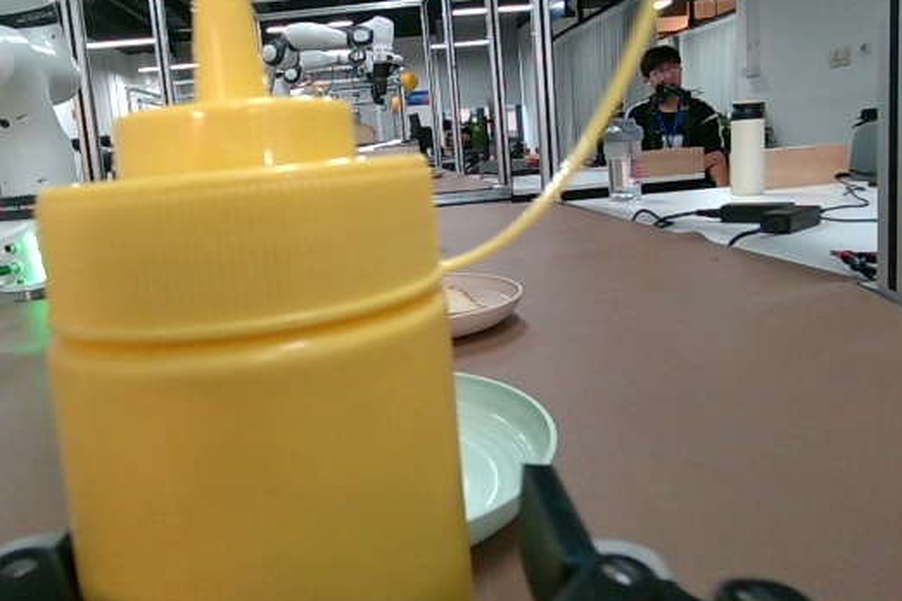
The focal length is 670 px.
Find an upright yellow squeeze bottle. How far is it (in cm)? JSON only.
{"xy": [256, 392], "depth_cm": 7.3}
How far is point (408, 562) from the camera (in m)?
0.088
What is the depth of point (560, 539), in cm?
11.8
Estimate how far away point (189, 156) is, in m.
0.079
